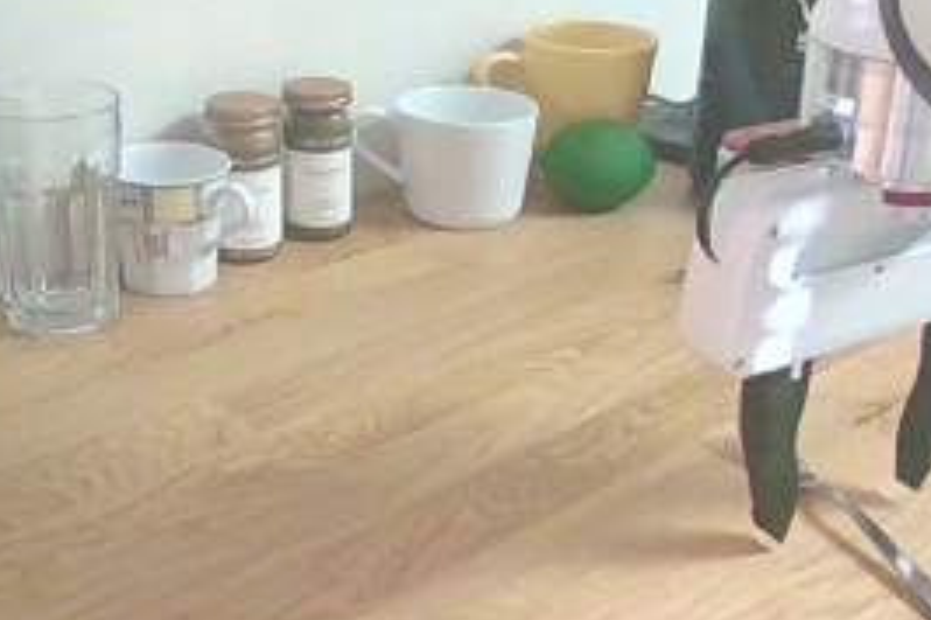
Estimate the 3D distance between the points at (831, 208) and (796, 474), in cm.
13.0
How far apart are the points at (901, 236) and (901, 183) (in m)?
0.031
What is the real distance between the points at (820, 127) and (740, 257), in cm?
6.4
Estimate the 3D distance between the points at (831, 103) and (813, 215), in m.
0.046
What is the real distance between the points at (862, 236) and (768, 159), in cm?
5.9
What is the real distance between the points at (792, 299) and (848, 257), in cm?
3.1
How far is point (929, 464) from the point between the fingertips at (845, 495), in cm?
4.4
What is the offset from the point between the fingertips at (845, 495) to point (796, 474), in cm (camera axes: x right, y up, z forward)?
-3.3, 1.5, -4.2
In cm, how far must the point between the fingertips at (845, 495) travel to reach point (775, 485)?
5.8
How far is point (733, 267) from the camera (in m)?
0.532
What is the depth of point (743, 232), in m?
0.527
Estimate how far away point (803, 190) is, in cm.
53.2
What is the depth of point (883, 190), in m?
0.553
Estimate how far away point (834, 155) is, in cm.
54.7
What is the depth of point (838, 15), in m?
0.533
